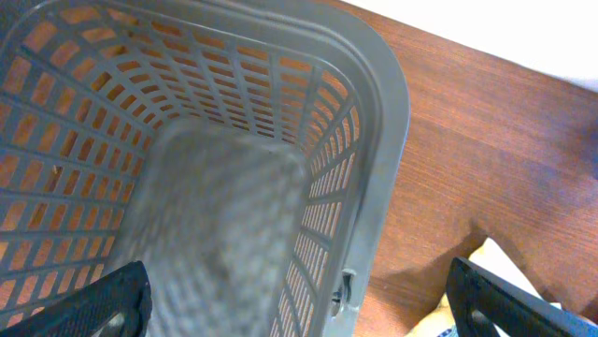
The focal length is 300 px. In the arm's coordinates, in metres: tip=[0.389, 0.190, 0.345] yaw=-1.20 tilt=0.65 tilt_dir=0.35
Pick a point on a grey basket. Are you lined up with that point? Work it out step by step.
Grey basket: at (264, 96)
Spot straight below the gripper: (295, 239)
Error right in the picture: about -0.033 m
Error up in the picture: about 0.142 m
Picture right, in the arm's axes = (cos(yaw), sin(yaw)) = (cos(-1.20), sin(-1.20)) = (0.362, -0.932)
Picture up, in the arm's axes = (-sin(yaw), cos(yaw)) = (0.932, 0.362)
Move = error right * picture right + error up * picture up = -0.033 * (0.362, -0.932) + 0.142 * (0.932, 0.362) = (0.120, 0.082) m
Goal = tip + move = (0.389, 0.190) + (0.120, 0.082) = (0.509, 0.272) m
Length of the move = sqrt(0.120^2 + 0.082^2) = 0.145 m
Lined up (within 0.02 m)? 0.145 >= 0.02, so no
